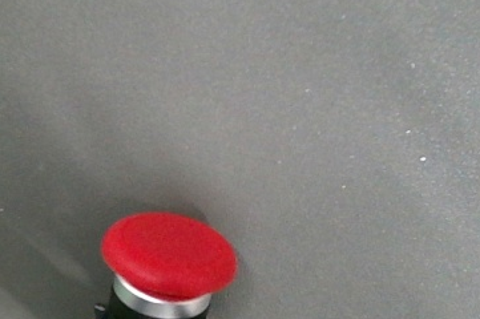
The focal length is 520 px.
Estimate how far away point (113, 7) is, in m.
0.15
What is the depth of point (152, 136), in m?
0.16
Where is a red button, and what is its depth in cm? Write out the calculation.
Position in the image: (170, 255)
Endpoints: (104, 237), (233, 274)
Apparent span = √((233 − 104)² + (274 − 237)²) = 134 px
Actual span ≈ 3.8 cm
Depth = focal length × actual span ÷ apparent span = 520 × 3.8 ÷ 134 = 14.7 cm
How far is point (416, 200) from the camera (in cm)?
15.3
